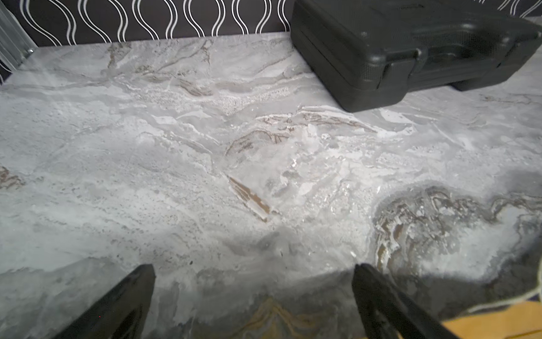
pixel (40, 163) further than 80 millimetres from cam yes
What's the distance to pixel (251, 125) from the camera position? 222 millimetres
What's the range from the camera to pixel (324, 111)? 242 millimetres
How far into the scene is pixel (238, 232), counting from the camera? 157 millimetres
